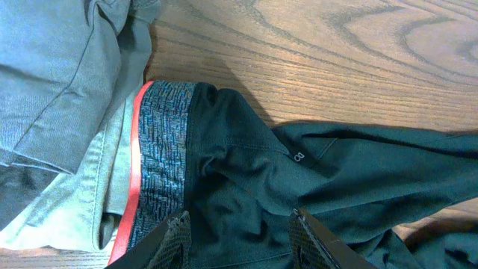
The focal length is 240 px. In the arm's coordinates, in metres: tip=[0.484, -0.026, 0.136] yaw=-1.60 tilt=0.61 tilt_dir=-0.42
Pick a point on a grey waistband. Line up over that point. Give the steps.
Grey waistband: pixel (160, 150)
Where the gripper would land: (203, 186)
Error right in the image: about -0.036 m
Error up in the image: about 0.030 m
Image right, in the arm's axes = (cos(yaw), sin(yaw)) = (cos(-1.60), sin(-1.60)) = (-0.029, -1.000)
Image up, in the arm's axes = (-sin(yaw), cos(yaw)) = (1.000, -0.029)
Move = error right * image right + error up * image up = -0.036 * (-0.029, -1.000) + 0.030 * (1.000, -0.029) = (0.031, 0.035) m
New position = tip + move = (0.484, -0.026) + (0.031, 0.035) = (0.515, 0.009) m
Distance to move = sqrt(0.031^2 + 0.035^2) = 0.047 m
Lined up before moving (within 0.02 m)? 0.047 >= 0.02, so no
